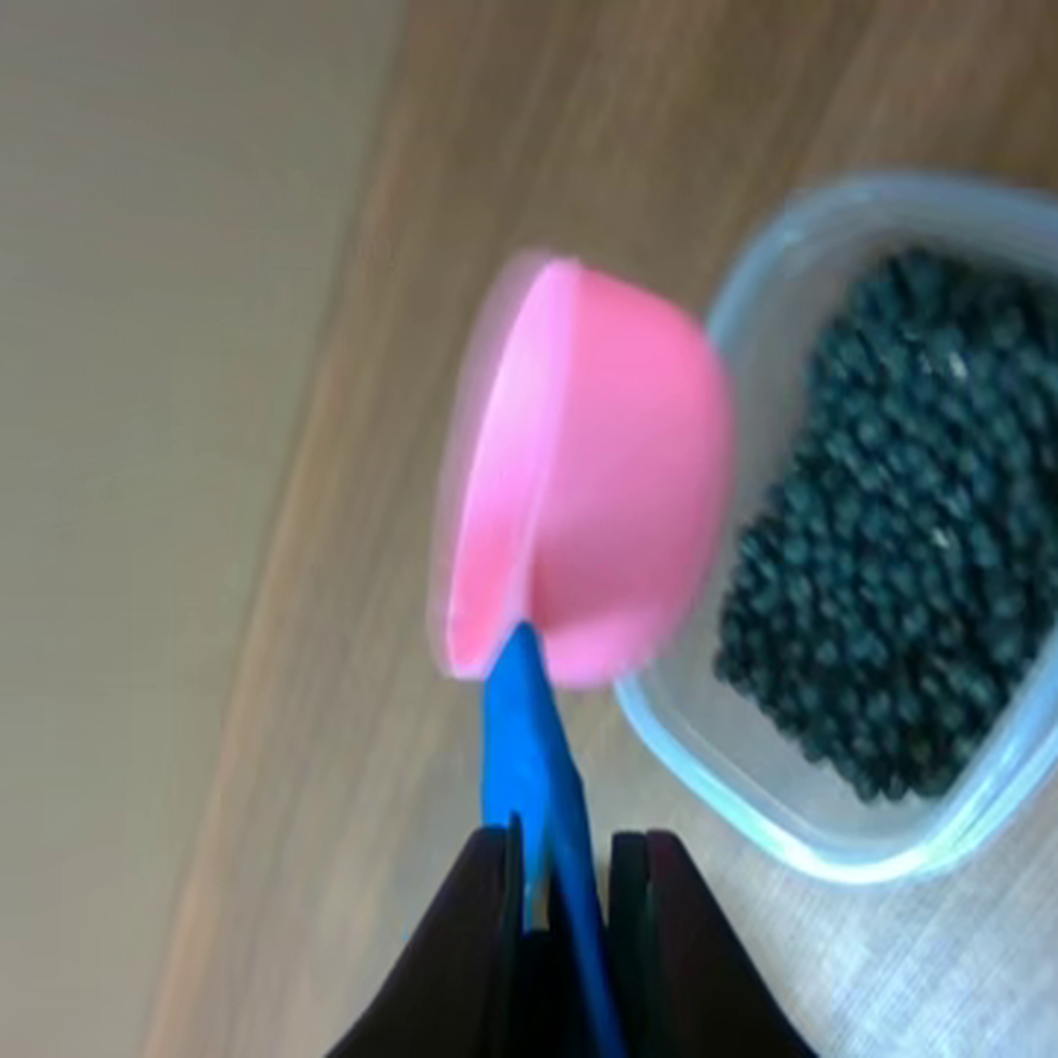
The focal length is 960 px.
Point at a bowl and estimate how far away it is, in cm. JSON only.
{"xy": [847, 839], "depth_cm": 22.9}
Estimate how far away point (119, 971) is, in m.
0.625
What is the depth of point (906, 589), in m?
0.251
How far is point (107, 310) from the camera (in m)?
0.433
